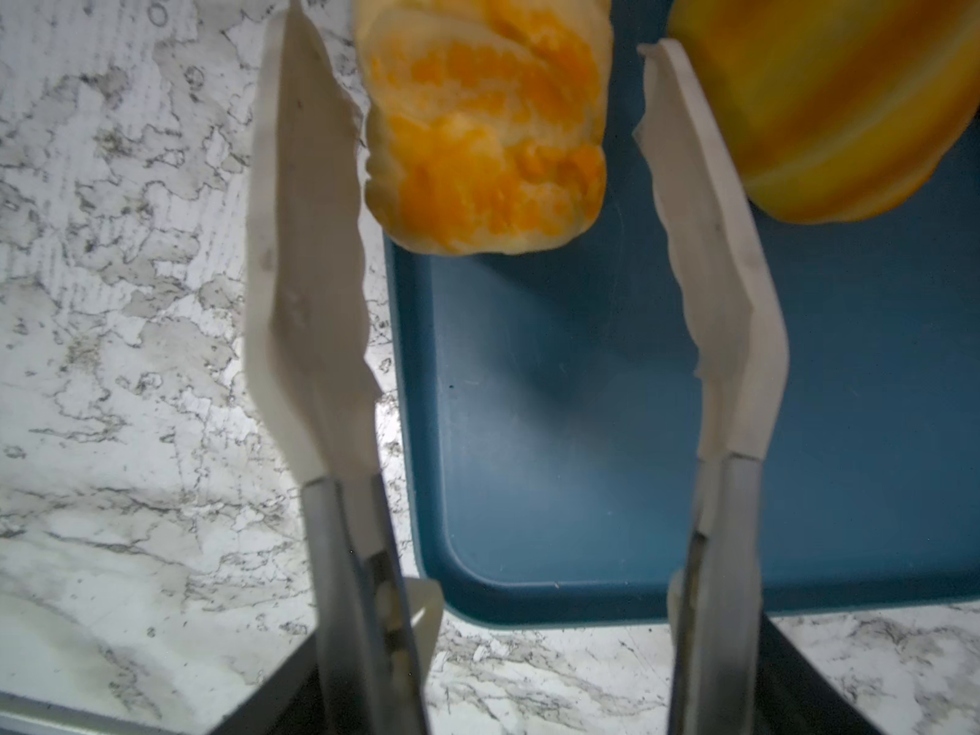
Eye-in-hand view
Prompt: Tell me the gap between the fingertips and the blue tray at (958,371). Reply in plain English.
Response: Distance from the claw tips to the blue tray at (958,371) is estimated at 17.7 cm.

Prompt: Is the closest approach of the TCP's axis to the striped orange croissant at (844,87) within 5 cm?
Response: No.

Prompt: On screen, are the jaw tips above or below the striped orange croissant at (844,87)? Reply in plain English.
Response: In the 2D image, the jaw tips are below the striped orange croissant at (844,87).

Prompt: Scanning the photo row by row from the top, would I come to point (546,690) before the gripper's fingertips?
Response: No.

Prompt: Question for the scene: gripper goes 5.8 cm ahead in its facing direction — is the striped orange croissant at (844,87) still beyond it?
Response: No.

